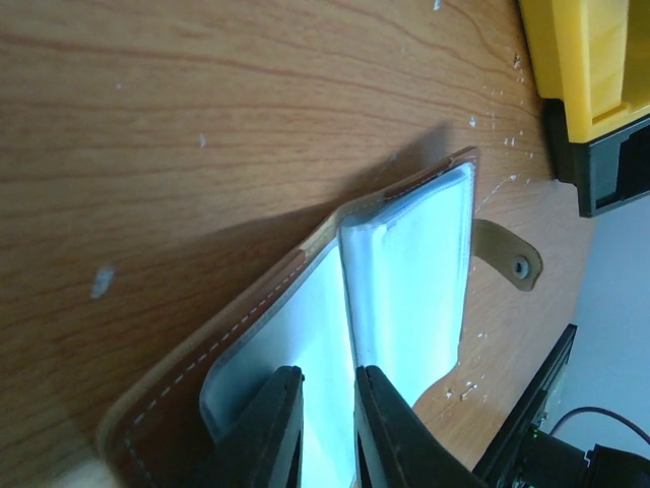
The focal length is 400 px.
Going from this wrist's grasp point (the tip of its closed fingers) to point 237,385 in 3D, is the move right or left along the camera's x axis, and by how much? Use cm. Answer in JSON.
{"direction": "left", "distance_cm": 2.0}

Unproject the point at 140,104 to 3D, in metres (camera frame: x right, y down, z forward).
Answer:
(-0.033, -0.026, 0.072)

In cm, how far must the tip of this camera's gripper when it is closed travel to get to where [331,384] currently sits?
2.5

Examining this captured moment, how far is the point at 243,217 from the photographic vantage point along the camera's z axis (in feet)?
0.315

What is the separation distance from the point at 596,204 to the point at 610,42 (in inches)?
6.76

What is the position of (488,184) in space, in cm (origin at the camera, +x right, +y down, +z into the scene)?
(9.1, -3.3, 21.6)

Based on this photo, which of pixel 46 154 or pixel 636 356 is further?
pixel 636 356

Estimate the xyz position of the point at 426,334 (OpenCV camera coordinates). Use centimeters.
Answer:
(4.1, 3.6, 15.7)

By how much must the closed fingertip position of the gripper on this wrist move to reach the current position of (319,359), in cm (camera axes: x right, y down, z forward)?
(-0.2, -0.3, 1.7)

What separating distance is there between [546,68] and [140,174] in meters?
0.221

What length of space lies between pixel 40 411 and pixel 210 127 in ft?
0.206

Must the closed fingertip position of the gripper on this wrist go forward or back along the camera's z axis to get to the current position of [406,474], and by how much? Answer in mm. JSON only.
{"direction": "back", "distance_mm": 42}

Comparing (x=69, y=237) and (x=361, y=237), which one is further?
(x=361, y=237)

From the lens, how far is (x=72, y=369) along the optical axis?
0.242 ft

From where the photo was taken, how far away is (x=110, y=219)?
0.073 metres

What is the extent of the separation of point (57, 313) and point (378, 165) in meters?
0.100

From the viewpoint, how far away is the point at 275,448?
0.064 m

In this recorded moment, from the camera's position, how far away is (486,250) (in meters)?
0.186

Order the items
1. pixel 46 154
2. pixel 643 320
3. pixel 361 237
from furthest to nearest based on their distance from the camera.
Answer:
1. pixel 643 320
2. pixel 361 237
3. pixel 46 154

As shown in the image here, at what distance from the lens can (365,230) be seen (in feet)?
0.372

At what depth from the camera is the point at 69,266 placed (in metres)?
0.070

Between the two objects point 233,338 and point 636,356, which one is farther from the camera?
point 636,356

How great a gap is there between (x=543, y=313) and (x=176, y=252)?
0.456 metres

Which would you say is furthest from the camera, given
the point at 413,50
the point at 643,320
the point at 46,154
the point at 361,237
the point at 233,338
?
the point at 643,320

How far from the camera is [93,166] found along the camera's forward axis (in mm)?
69

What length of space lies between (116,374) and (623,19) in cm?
22.2

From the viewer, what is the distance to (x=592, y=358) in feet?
2.254
